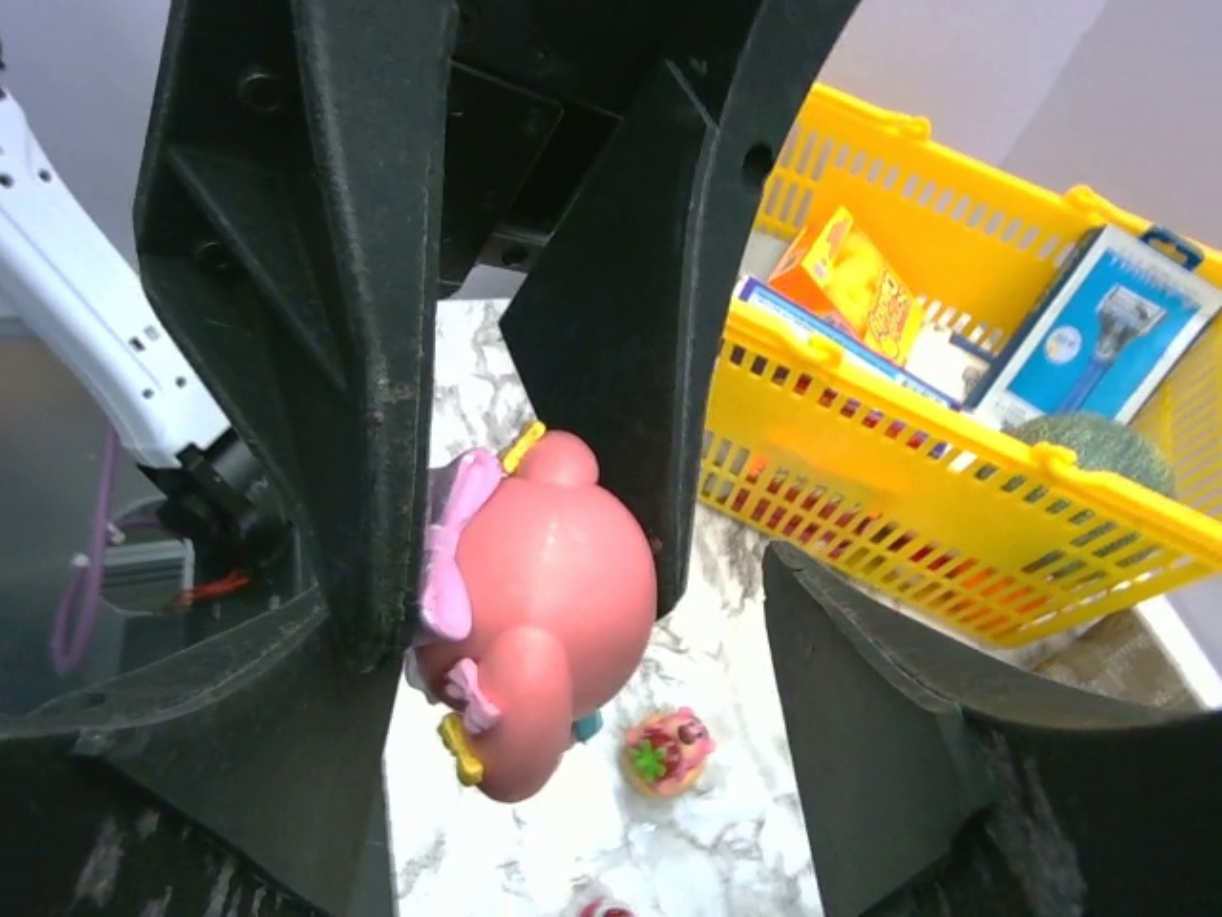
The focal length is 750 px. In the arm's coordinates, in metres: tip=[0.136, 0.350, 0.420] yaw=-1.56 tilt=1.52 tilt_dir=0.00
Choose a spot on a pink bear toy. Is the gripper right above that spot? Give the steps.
Pink bear toy: pixel (541, 581)
Going straight down, the gripper lands at: (585, 561)
Offset right in the picture ≈ -0.012 m
Offset up in the picture ≈ -0.025 m
Picture right, in the arm's axes = (cos(yaw), sin(yaw)) = (cos(-1.56), sin(-1.56)) = (0.011, -1.000)
Picture up, in the arm's axes = (-sin(yaw), cos(yaw)) = (1.000, 0.011)
Move = offset right * picture right + offset up * picture up = -0.012 * (0.011, -1.000) + (-0.025) * (1.000, 0.011) = (-0.025, 0.012) m
Target = tip + move = (0.136, 0.350) + (-0.025, 0.012) = (0.111, 0.362) m
Distance to move = sqrt((-0.025)^2 + 0.012^2) = 0.028 m
Lined up (within 0.02 m)? 0.028 >= 0.02, so no
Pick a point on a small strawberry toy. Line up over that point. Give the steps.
Small strawberry toy: pixel (669, 746)
Going straight down, the gripper lands at: (585, 561)
Offset right in the picture ≈ 0.116 m
Offset up in the picture ≈ 0.076 m (as if seen from straight overhead; perspective puts the point's pixel below the landing spot)
Picture right, in the arm's axes = (cos(yaw), sin(yaw)) = (cos(-1.56), sin(-1.56)) = (0.011, -1.000)
Picture up, in the arm's axes = (-sin(yaw), cos(yaw)) = (1.000, 0.011)
Move = offset right * picture right + offset up * picture up = 0.116 * (0.011, -1.000) + 0.076 * (1.000, 0.011) = (0.077, -0.115) m
Target = tip + move = (0.136, 0.350) + (0.077, -0.115) = (0.213, 0.235) m
Distance to move = sqrt(0.077^2 + (-0.115)^2) = 0.138 m
Lined up already (within 0.02 m)? 0.138 >= 0.02, so no
